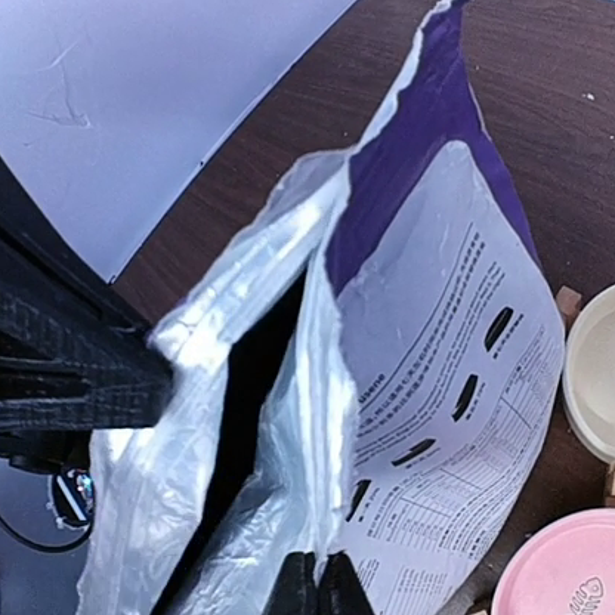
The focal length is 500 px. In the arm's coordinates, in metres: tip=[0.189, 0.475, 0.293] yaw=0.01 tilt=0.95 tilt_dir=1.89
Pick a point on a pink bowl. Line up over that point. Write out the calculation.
Pink bowl: pixel (603, 587)
Where the gripper would land: (473, 542)
Offset right in the image ~ 0.088 m
Offset up in the image ~ -0.044 m
Image right, in the arm's axes = (cos(yaw), sin(yaw)) = (cos(0.01), sin(0.01)) = (1.000, 0.010)
Image up, in the arm's axes = (-sin(yaw), cos(yaw)) = (-0.010, 1.000)
Move = offset right * image right + offset up * image up = 0.088 * (1.000, 0.010) + (-0.044) * (-0.010, 1.000) = (0.088, -0.043) m
Target = tip + move = (0.189, 0.475) + (0.088, -0.043) = (0.277, 0.432) m
Length of the move = sqrt(0.088**2 + (-0.043)**2) = 0.098 m
Lined up already (within 0.02 m)? 0.098 >= 0.02, so no
